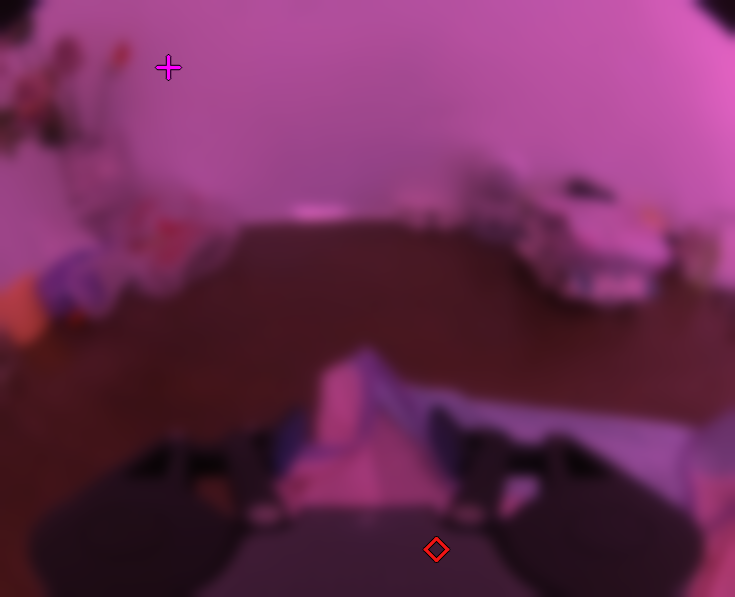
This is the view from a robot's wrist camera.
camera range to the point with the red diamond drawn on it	4.6 centimeters
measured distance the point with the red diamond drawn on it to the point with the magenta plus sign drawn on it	65.5 centimeters
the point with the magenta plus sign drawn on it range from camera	40.4 centimeters
